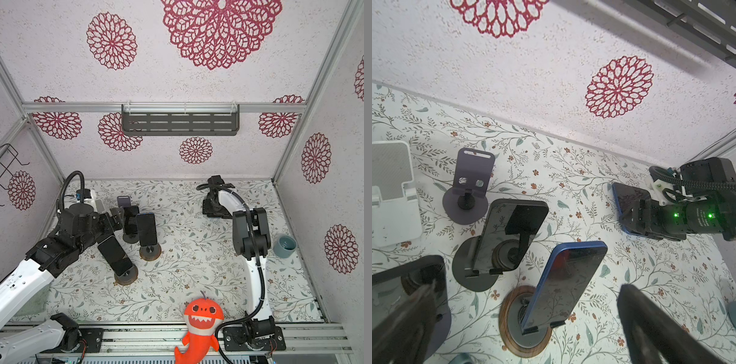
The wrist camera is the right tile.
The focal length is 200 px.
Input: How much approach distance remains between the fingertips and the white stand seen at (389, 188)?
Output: 20.2 cm
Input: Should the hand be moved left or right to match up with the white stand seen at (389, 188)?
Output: Left
